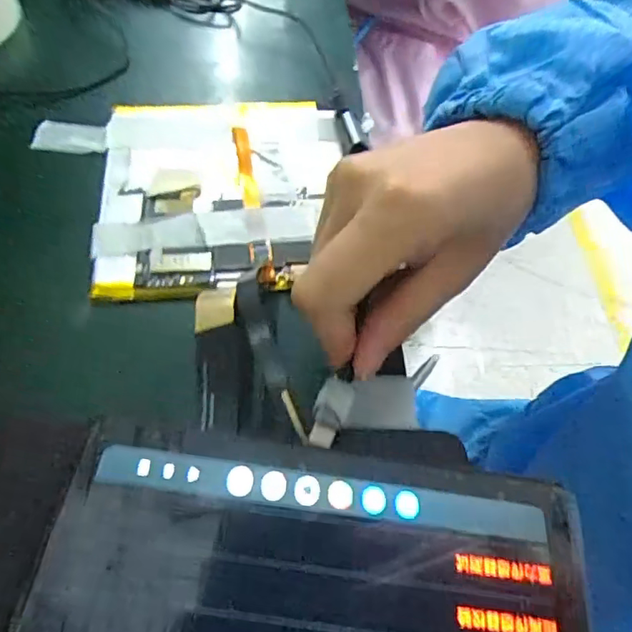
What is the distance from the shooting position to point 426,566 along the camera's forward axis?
0.15 m

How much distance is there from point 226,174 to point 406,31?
0.47 metres

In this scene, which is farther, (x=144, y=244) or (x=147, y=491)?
(x=144, y=244)

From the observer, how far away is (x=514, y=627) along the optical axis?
14.5 cm

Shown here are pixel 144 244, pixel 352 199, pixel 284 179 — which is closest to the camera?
pixel 352 199

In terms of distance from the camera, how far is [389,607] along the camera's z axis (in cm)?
14.5

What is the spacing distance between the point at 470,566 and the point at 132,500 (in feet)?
0.33

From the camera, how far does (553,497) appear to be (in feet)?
0.54

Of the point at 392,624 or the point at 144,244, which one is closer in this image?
the point at 392,624

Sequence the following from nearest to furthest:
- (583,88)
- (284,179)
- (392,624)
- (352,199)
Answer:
(392,624) < (352,199) < (583,88) < (284,179)

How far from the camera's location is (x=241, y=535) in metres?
0.15

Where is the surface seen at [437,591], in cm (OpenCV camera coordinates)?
(3.4, 7.7, 14.8)

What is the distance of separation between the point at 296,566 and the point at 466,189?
4.95 inches

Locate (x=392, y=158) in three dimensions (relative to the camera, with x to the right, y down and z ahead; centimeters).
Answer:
(2.5, -5.1, 17.4)

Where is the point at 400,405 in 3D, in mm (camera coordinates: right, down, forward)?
(33, 35, 209)

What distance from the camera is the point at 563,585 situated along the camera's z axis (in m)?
0.15

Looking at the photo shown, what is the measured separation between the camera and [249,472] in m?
0.16

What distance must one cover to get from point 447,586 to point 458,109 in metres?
0.17

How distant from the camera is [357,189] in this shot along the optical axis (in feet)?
0.54

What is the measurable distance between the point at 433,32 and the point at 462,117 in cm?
48.1

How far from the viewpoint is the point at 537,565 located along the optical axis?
0.504ft

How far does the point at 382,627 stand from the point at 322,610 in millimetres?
17

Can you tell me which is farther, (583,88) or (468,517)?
(583,88)
